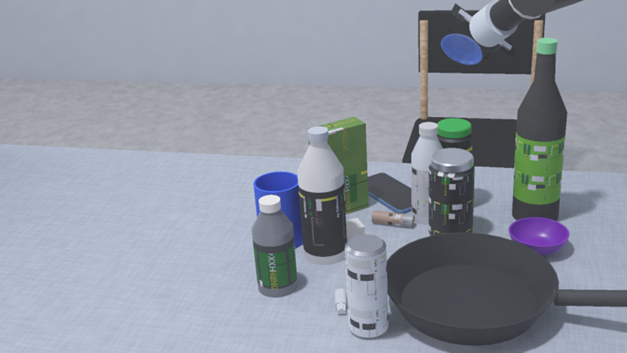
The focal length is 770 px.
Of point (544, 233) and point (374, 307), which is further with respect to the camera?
point (544, 233)

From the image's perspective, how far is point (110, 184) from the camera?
150.9 cm

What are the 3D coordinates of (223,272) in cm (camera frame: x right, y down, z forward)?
(-14.0, 15.0, 119.1)

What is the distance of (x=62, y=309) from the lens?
1.127m

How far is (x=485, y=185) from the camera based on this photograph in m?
1.405

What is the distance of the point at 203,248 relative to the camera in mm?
1261

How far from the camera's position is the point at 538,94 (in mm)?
1183

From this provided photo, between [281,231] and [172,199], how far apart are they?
1.355 ft

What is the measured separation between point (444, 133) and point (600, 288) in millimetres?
346

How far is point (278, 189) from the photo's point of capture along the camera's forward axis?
1.269 meters

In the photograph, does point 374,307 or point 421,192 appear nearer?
point 374,307

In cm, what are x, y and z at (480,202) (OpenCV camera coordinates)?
(29.3, 4.5, 134.7)

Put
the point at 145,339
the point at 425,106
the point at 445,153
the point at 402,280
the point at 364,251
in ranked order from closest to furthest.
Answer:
the point at 364,251 → the point at 145,339 → the point at 402,280 → the point at 445,153 → the point at 425,106

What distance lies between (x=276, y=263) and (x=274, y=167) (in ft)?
1.518

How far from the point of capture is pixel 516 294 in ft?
3.556

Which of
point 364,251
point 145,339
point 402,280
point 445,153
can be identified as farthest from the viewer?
point 445,153

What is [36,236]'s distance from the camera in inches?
52.59

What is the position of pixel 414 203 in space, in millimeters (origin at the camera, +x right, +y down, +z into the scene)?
(170, 45, 1285)

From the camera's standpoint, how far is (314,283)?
1.149m

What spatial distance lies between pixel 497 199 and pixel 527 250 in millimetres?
247

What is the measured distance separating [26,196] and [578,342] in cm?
103.9

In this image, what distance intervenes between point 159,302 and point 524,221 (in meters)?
0.583

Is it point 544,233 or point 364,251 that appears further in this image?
point 544,233
